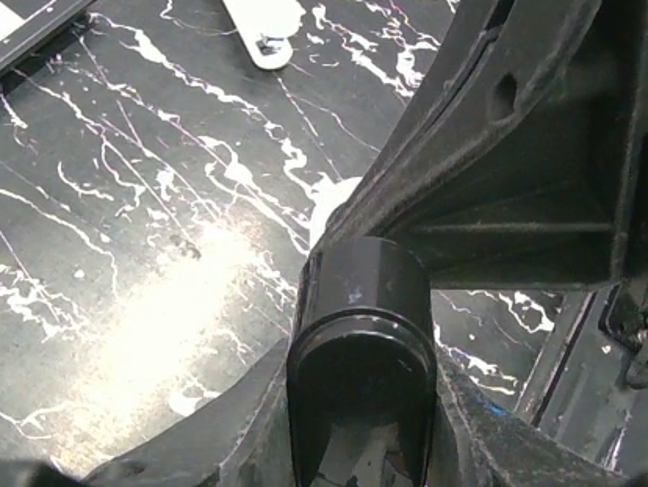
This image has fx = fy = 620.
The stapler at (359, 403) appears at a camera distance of 10.8 cm.
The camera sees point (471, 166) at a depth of 13.8 cm.
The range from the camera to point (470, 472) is 7.0 cm.
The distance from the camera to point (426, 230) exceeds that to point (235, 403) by 5.2 cm.
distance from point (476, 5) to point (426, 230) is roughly 5.2 cm
